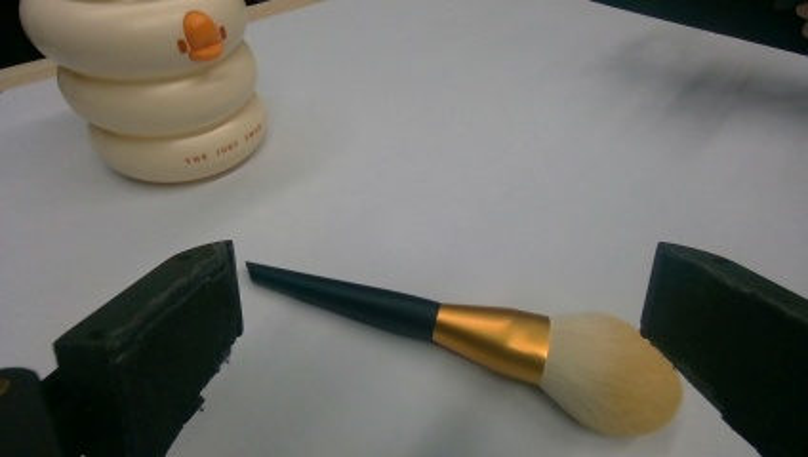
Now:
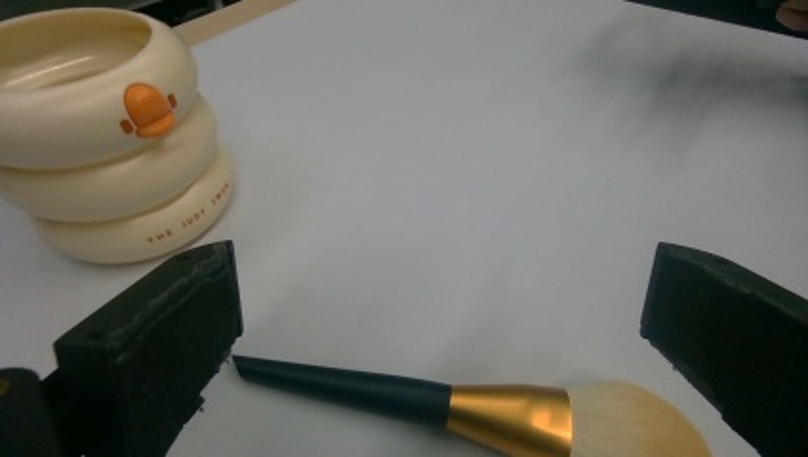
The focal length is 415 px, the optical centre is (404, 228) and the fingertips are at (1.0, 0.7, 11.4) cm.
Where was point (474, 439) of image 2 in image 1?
[456, 351]
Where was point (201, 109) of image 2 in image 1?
[244, 52]
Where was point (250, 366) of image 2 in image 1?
[262, 271]
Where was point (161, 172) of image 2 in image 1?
[205, 98]
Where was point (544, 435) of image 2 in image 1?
[521, 352]
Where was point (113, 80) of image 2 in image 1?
[176, 6]
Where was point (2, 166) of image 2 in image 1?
[66, 69]
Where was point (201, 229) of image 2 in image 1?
[233, 161]
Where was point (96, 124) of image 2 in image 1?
[155, 40]
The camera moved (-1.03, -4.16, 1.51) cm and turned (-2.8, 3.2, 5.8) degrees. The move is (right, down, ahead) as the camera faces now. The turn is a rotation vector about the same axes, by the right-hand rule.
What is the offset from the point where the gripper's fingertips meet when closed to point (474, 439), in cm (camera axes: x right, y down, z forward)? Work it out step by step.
Match in image 1: (456, 351)
Lens distortion: small
Corrected for the turn = (456, 351) rotated by (2.8, -3.2, -5.8) degrees = (443, 324)
Shift in y = 324 - 439 = -115 px
Pixels from centre = 324 - 228 = 96 px
Depth = (focal length * move down - pixels from centre * move ahead) / shift = (415 * (-4.16) - 96 * 1.51) / (-115) = (-1726.4 - 144.96) / (-115) = -1871.36 / (-115) = 16.3 cm
Right of the camera = (x - centre x) * depth / focal length = (474 - 404) * 16.3 / 415 = 2.7 cm
Down from the camera = (y - centre y) * depth / focal length = (439 - 228) * 16.3 / 415 = 8.3 cm
Offset = (right, down, depth) - fingertips = (2.7, 8.3, 16.3) - (1.0, 0.7, 11.4) = (1.7, 7.6, 4.9) cm
Between the fingers? no
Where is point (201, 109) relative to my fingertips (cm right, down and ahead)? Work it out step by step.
Match in image 1: (244, 52)
Lens distortion: small
Corrected for the turn = (244, 52) rotated by (2.8, -3.2, -5.8) degrees = (194, 42)
Shift in y = 42 - 109 = -67 px
Pixels from centre = 42 - 228 = -186 px
Depth = (focal length * move down - pixels from centre * move ahead) / shift = (415 * (-4.16) - (-186) * 1.51) / (-67) = (-1726.4 - (-280.86)) / (-67) = -1445.54 / (-67) = 21.6 cm
Right of the camera ≈ -10.7 cm
Down from the camera ≈ -6.3 cm
Offset = (right, down, depth) - fingertips = (-10.7, -6.3, 21.6) - (1.0, 0.7, 11.4) = (-11.7, -7.0, 10.2) cm
Between the fingers? no
